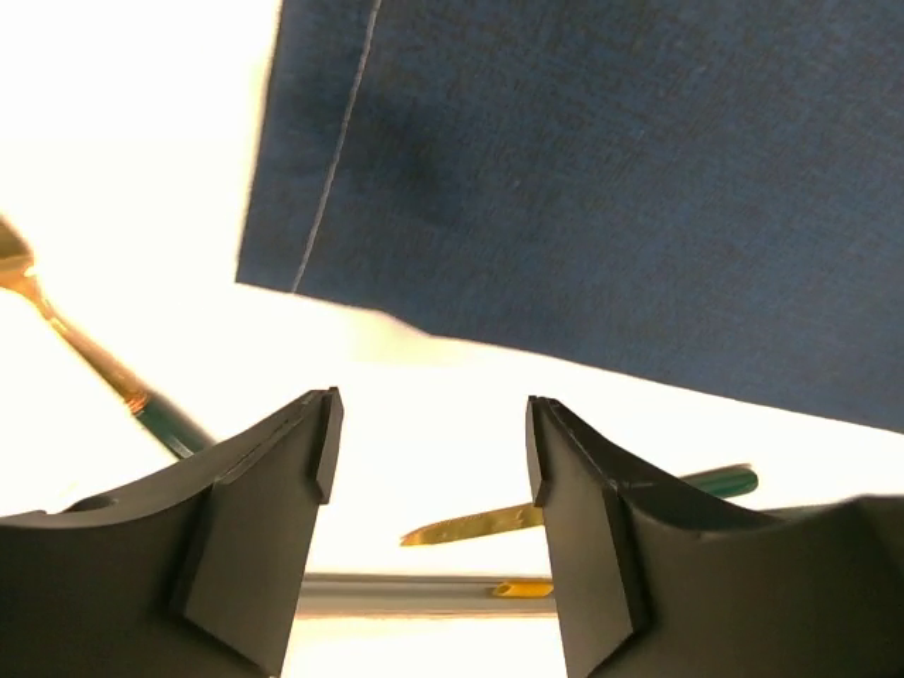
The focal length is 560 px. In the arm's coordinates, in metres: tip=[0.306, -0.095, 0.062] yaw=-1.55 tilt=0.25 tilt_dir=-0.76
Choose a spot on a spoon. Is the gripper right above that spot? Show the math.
Spoon: at (156, 413)
Spot straight below the gripper: (408, 298)
Gap right in the image ≈ -0.097 m
Gap up in the image ≈ -0.045 m
Image right, in the arm's axes = (cos(yaw), sin(yaw)) = (cos(-1.55), sin(-1.55)) = (0.021, -1.000)
Image up, in the arm's axes = (-sin(yaw), cos(yaw)) = (1.000, 0.021)
Move = gap right × image right + gap up × image up = -0.097 × (0.021, -1.000) + (-0.045) × (1.000, 0.021) = (-0.047, 0.096) m
Target = tip + move = (0.306, -0.095) + (-0.047, 0.096) = (0.259, 0.001) m
Distance to move = √((-0.047)² + 0.096²) = 0.107 m
Lined up (within 0.02 m)? 0.107 ≥ 0.02, so no
